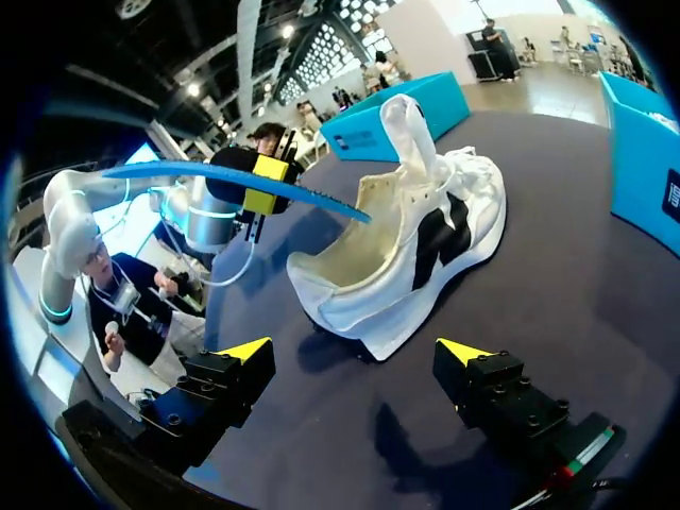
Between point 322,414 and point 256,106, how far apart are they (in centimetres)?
732.6

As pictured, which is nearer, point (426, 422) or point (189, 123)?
point (426, 422)

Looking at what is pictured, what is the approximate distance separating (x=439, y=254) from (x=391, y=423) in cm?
15.8

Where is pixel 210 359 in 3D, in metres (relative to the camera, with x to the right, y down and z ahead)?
(-0.055, 0.038, 0.066)

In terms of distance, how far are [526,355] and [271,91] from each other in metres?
7.429

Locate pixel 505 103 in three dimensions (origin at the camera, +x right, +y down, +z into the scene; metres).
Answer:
(2.188, -2.301, 2.085)

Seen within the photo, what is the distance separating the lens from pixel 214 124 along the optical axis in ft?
15.647

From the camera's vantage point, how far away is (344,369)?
22.1 centimetres

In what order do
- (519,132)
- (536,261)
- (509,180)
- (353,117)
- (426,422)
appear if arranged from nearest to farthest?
(426,422), (536,261), (509,180), (519,132), (353,117)

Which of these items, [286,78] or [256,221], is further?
[286,78]

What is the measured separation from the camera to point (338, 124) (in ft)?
1.738

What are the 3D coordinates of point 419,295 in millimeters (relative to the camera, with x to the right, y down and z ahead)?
(58, 31, 195)

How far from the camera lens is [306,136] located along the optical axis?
2.643 meters

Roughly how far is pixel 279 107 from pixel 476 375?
7.209 meters

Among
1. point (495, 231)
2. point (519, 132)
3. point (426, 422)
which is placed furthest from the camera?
point (519, 132)

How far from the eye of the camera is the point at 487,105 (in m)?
2.274

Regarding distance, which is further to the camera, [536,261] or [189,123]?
[189,123]

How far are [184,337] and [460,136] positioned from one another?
1612mm

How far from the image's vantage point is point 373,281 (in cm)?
16.6

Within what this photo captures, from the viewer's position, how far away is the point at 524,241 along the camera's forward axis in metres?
0.195

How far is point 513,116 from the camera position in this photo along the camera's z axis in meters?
0.364

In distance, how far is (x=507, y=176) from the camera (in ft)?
0.868

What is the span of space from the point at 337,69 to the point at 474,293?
7.395 m
